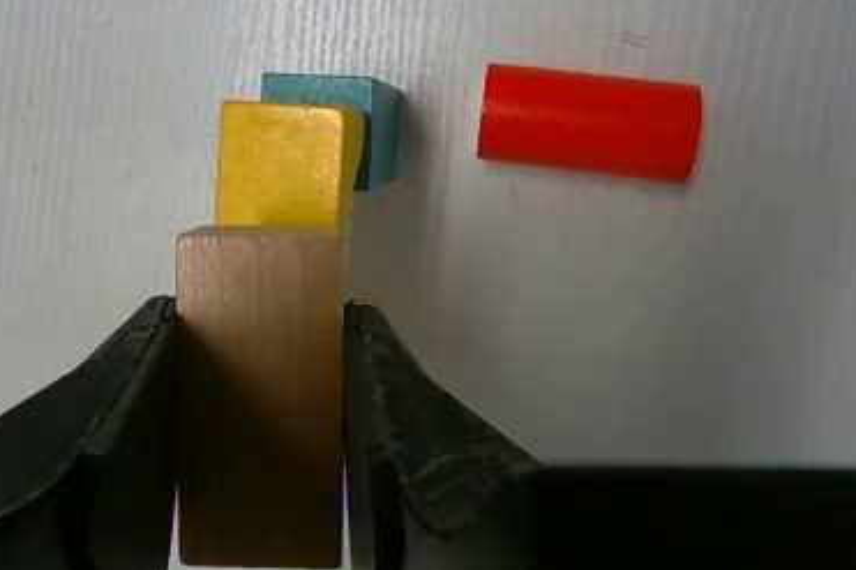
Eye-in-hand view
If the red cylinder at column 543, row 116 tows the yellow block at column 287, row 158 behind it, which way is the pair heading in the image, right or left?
right

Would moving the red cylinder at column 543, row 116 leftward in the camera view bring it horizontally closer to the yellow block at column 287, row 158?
yes

